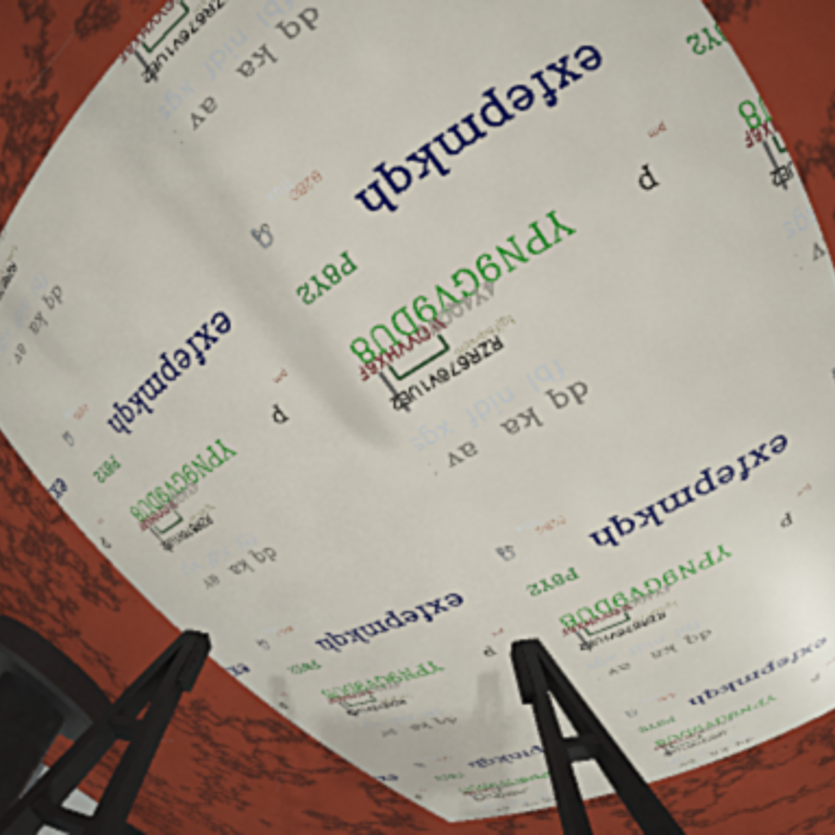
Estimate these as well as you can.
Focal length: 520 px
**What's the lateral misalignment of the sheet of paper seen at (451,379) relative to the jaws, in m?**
0.019 m right.

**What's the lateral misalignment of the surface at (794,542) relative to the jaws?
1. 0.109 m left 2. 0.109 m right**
2

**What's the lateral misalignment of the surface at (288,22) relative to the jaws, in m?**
0.011 m left.

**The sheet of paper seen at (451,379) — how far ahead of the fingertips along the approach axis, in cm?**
1.9 cm.

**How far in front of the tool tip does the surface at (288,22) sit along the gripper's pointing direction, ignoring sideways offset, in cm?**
1.1 cm.

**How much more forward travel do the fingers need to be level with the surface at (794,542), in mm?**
11 mm.

